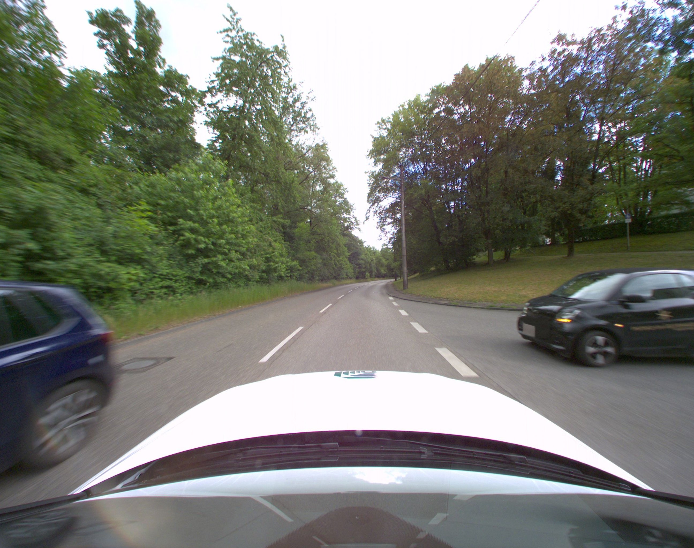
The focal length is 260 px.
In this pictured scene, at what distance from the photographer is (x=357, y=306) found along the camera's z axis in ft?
42.1

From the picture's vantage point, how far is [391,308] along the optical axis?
458 inches

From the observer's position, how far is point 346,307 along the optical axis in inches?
489

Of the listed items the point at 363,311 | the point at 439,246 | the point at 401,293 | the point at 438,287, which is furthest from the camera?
the point at 439,246

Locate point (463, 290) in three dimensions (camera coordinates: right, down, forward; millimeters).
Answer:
(6210, 1022, 14498)

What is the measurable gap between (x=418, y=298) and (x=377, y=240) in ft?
49.8

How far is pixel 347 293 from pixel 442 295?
27.0 ft

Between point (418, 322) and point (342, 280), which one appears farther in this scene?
point (342, 280)

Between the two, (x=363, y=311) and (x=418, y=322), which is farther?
(x=363, y=311)

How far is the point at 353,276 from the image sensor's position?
57.7 meters

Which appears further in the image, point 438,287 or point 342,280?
point 342,280

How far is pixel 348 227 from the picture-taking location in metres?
61.1

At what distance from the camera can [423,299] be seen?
1464 cm

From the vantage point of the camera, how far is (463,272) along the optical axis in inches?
948

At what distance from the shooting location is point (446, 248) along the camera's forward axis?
2750 centimetres

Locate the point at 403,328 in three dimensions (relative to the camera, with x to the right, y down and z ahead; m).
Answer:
(1.45, 1.56, 7.25)

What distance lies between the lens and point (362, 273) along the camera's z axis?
68686 mm

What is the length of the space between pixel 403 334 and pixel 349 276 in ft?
151

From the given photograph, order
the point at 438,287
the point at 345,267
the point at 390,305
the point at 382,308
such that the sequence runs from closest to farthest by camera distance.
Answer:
1. the point at 382,308
2. the point at 390,305
3. the point at 438,287
4. the point at 345,267

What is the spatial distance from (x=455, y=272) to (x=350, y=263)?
37.9 m

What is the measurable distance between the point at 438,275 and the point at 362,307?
17.9m

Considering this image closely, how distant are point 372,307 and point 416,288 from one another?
8.01 m

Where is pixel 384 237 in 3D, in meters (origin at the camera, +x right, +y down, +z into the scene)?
(3.64, -3.90, 29.20)
